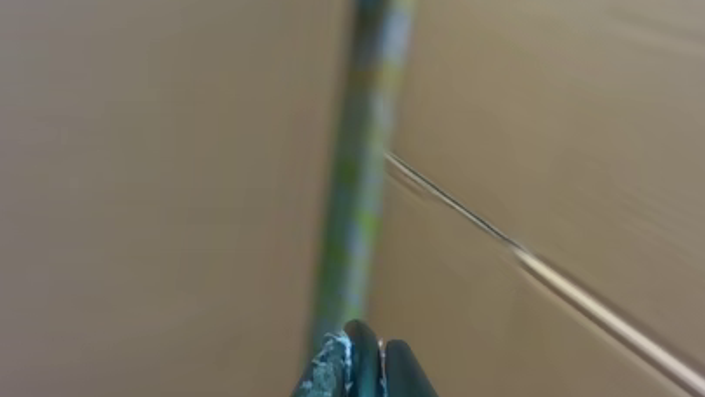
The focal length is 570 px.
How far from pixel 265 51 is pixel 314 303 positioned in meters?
0.310

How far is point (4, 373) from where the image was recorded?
0.536 metres

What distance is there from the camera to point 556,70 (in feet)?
1.360

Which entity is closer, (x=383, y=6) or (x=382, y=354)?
(x=382, y=354)

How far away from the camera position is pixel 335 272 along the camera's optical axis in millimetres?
680

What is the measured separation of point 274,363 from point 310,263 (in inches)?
5.34

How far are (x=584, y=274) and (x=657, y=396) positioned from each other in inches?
3.59

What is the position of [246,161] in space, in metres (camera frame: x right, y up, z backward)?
(-0.104, 0.038, -0.561)

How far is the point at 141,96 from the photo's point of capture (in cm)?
48.7

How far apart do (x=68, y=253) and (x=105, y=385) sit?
160mm

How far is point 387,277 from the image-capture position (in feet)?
2.160

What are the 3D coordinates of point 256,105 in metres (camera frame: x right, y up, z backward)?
(-0.091, 0.090, -0.541)

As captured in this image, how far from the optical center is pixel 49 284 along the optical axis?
521 millimetres

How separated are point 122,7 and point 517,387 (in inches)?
17.97

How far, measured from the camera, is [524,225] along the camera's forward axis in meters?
0.462

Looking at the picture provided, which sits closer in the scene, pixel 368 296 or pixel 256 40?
pixel 256 40

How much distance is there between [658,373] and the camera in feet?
1.216

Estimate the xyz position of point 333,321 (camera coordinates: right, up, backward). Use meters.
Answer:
(-0.022, -0.150, -0.711)

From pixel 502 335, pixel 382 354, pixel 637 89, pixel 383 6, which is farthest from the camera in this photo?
pixel 383 6

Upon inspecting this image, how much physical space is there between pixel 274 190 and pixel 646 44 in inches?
14.69

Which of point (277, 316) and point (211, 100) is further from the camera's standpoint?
point (277, 316)

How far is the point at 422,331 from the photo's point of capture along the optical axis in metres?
0.610

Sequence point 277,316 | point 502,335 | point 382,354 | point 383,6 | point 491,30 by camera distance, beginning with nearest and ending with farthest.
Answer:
point 382,354
point 491,30
point 502,335
point 383,6
point 277,316
